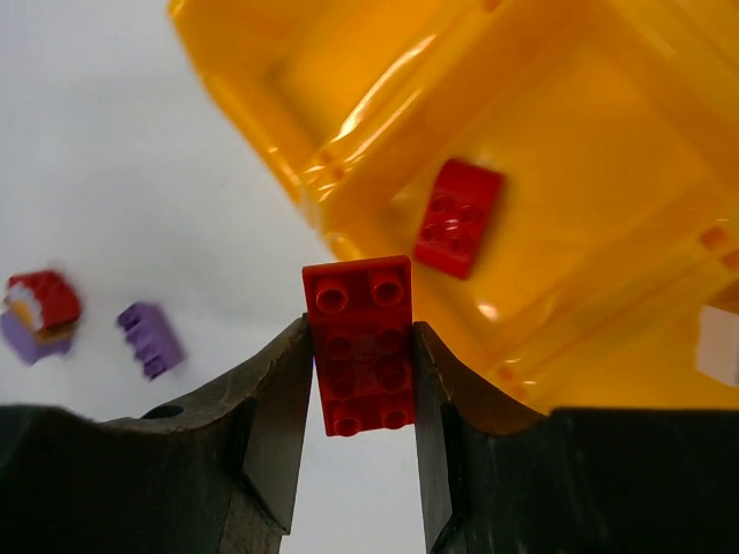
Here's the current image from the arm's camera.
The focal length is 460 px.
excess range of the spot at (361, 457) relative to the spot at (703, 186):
12.3 cm
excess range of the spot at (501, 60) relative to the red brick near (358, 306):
6.2 cm
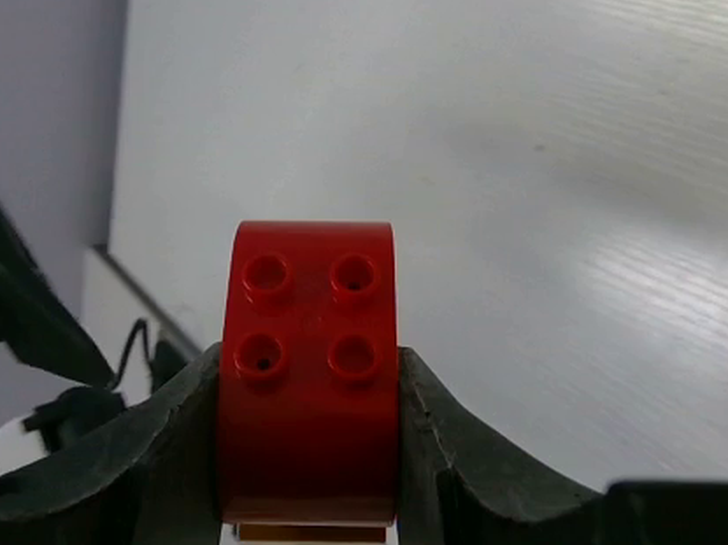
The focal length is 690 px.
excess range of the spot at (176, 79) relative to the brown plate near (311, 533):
46.0 cm
